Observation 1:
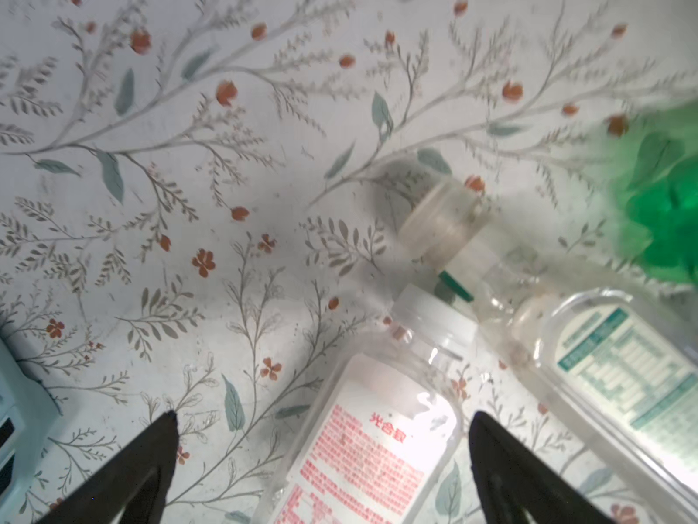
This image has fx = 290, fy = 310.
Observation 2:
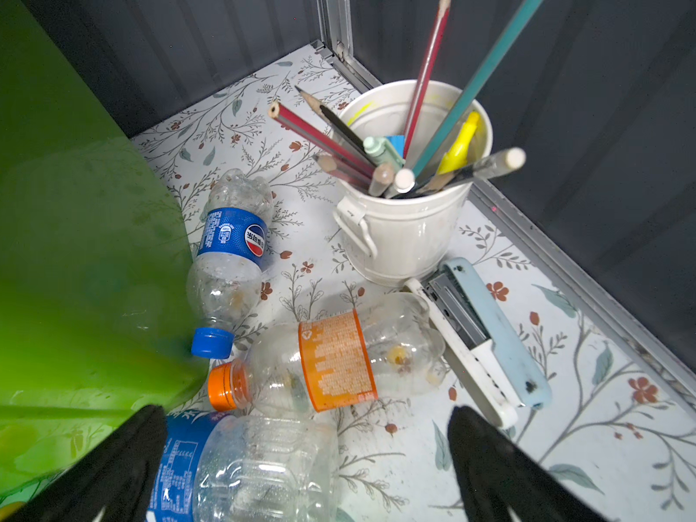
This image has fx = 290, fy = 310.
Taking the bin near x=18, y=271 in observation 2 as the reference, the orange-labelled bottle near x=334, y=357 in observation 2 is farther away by 8.1 cm.
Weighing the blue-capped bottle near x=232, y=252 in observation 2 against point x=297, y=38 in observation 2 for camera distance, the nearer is the blue-capped bottle near x=232, y=252 in observation 2.
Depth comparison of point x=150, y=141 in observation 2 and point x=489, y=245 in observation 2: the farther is point x=150, y=141 in observation 2.
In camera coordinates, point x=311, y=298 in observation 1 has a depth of 18.4 cm.
